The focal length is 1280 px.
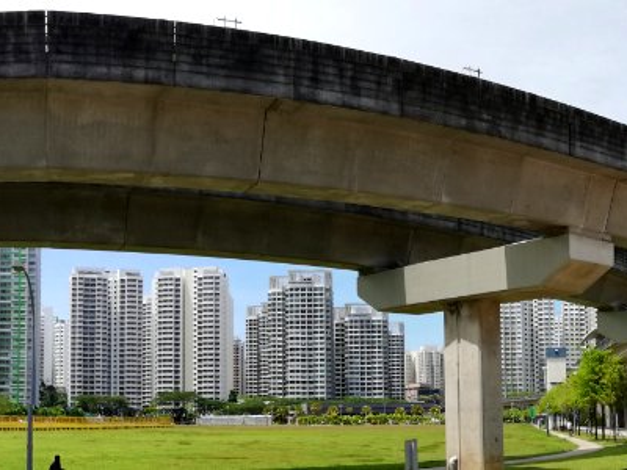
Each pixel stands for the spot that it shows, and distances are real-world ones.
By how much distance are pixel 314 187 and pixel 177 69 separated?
344 centimetres

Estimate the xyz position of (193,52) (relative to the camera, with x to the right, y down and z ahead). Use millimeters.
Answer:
(-1725, -2646, 18607)

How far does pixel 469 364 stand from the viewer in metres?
28.2

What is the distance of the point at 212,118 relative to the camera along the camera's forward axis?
19.7 metres

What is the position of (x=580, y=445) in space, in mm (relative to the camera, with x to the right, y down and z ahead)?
(11731, 9454, 60792)

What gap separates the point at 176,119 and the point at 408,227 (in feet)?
39.0

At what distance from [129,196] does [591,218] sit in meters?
8.88

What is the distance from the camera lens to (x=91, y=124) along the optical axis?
62.1ft

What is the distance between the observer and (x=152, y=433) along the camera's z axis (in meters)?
73.0

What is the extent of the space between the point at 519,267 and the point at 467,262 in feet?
4.58

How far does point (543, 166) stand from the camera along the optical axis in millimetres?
24518

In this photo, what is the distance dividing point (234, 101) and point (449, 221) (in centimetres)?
1278

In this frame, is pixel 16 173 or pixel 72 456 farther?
pixel 72 456

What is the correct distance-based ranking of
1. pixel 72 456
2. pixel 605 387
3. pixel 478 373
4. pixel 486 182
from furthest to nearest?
pixel 605 387 → pixel 72 456 → pixel 478 373 → pixel 486 182

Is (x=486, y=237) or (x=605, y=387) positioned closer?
(x=486, y=237)

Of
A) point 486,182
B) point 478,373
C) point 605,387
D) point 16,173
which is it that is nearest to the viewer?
point 16,173

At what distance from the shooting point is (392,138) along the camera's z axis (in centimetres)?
2187

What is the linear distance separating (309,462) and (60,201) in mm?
18274

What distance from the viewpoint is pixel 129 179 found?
1958 centimetres

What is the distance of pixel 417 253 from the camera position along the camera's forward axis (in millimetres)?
30856

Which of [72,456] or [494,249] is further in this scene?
[72,456]

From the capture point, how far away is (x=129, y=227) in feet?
84.8

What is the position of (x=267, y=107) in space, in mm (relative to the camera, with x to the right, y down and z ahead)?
(-714, -1956, 19860)
